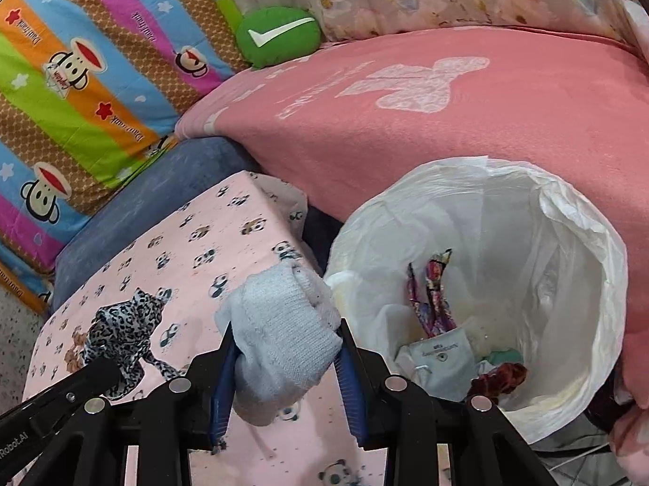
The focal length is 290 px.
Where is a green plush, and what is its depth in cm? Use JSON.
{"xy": [281, 35], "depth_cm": 93.2}
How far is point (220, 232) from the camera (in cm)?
39.3
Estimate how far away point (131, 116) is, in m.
0.86
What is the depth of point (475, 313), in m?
0.34
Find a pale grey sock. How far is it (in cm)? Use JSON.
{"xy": [281, 337], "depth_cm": 9.8}
